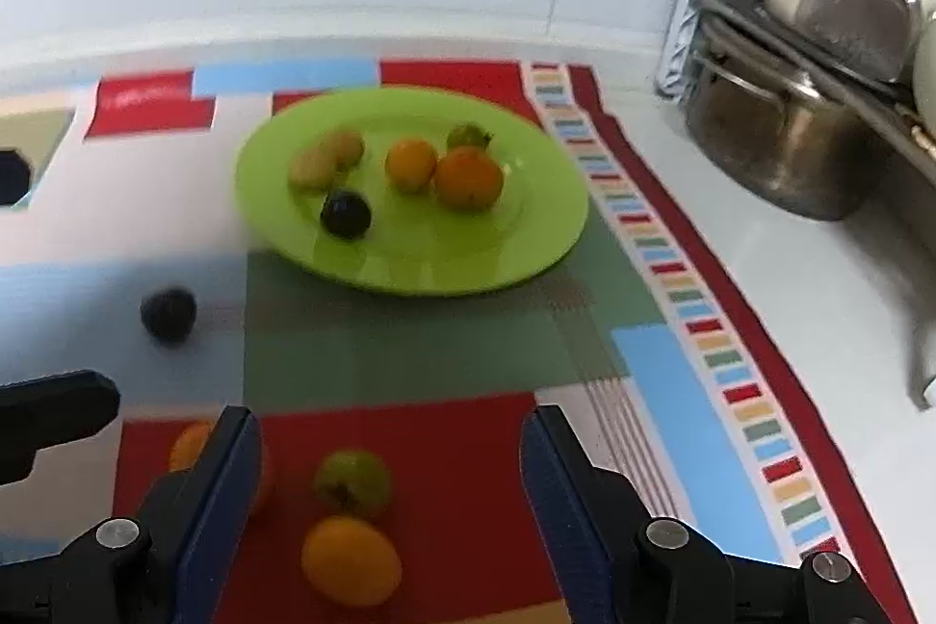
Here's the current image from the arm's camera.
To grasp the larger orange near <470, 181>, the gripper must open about 0.041m.
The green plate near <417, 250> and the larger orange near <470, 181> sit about 0.053m from each other.
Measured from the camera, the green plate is 0.331m away.
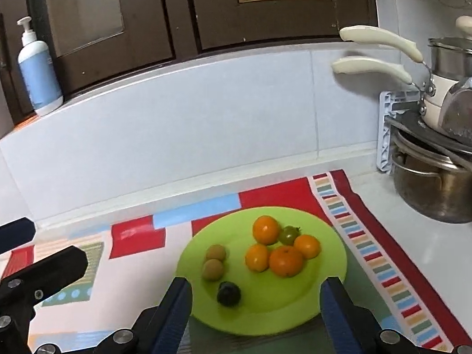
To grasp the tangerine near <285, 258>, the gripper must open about 0.042m.
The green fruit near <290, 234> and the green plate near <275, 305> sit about 0.104m from each other.
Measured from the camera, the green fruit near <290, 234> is 0.371m away.
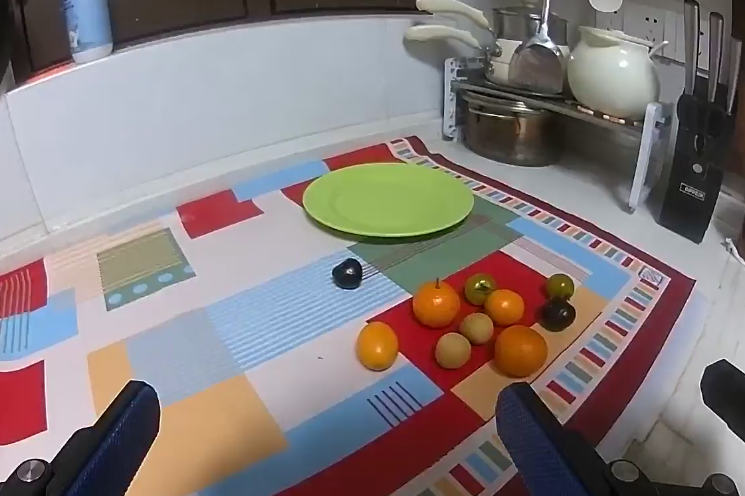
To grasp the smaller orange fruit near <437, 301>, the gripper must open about 0.039m.
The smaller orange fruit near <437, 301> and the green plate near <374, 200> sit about 0.246m from each other.
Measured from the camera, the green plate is 0.538m away.
